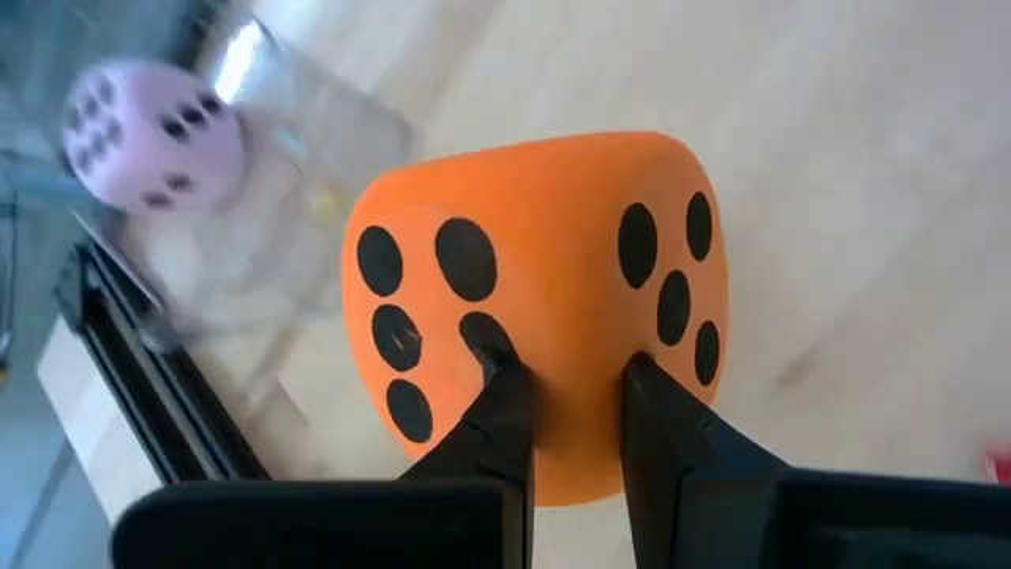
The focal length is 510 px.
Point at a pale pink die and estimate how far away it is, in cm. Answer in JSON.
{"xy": [152, 135], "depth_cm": 32.4}
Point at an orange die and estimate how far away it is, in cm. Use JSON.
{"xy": [534, 247], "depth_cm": 9.4}
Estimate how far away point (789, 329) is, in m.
0.238
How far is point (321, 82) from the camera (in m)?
0.350
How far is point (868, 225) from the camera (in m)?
0.225
